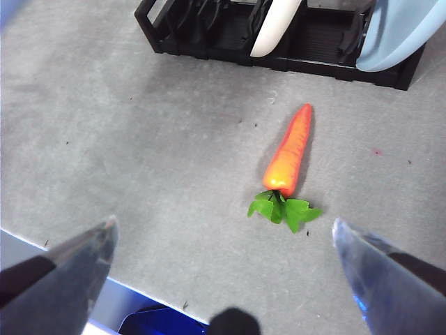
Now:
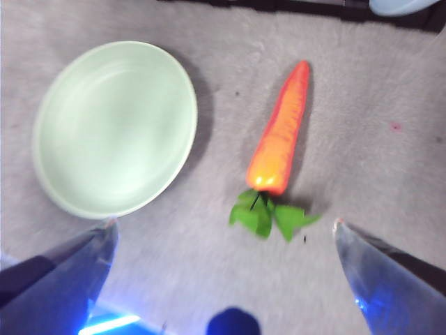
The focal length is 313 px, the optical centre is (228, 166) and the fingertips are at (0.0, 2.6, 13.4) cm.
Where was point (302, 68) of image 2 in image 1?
[307, 107]
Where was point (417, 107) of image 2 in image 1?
[393, 139]
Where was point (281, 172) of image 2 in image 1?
[291, 176]
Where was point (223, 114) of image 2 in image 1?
[244, 139]
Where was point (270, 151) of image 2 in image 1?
[282, 161]
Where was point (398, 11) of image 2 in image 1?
[377, 66]
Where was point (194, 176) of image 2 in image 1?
[219, 184]
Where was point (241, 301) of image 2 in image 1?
[253, 283]
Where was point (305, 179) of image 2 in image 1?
[308, 188]
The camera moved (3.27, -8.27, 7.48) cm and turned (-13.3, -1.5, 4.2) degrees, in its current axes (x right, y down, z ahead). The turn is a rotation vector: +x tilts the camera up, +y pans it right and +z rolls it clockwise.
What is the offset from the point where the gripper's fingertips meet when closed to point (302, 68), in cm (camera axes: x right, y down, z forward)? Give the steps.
In image 1: (307, 107)
Lens distortion: small
Corrected for the turn = (307, 107) rotated by (13.3, 1.5, -4.2) degrees = (315, 19)
Parallax in y = 19 - 68 = -49 px
Pixels from centre = 19 - 166 = -147 px
Depth = (focal length * move down - pixels from centre * move ahead) / parallax = (313 * (-8.27) - (-147) * 7.48) / (-49) = (-2588.51 - (-1099.56)) / (-49) = -1488.95 / (-49) = 30.4 cm
Right of the camera = (x - centre x) * depth / focal length = (302 - 228) * 30.4 / 313 = 7.2 cm
Down from the camera = (y - centre y) * depth / focal length = (68 - 166) * 30.4 / 313 = -9.5 cm
Offset = (right, down, depth) - fingertips = (7.2, -9.5, 30.4) - (0.0, 2.6, 13.4) = (7.2, -12.1, 17.0) cm
If I closed now, would that point be between the fingertips? no
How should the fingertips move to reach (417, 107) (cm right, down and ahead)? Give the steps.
In image 1: (393, 139)
Lens distortion: small
Corrected for the turn = (393, 139) rotated by (13.3, 1.5, -4.2) degrees = (408, 48)
Parallax in y = 48 - 107 = -59 px
Pixels from centre = 48 - 166 = -118 px
Depth = (focal length * move down - pixels from centre * move ahead) / parallax = (313 * (-8.27) - (-118) * 7.48) / (-59) = (-2588.51 - (-882.64)) / (-59) = -1705.87 / (-59) = 28.9 cm
Right of the camera = (x - centre x) * depth / focal length = (417 - 228) * 28.9 / 313 = 17.5 cm
Down from the camera = (y - centre y) * depth / focal length = (107 - 166) * 28.9 / 313 = -5.4 cm
Offset = (right, down, depth) - fingertips = (17.5, -5.4, 28.9) - (0.0, 2.6, 13.4) = (17.5, -8.0, 15.5) cm
If I closed now, would that point be between the fingertips? no
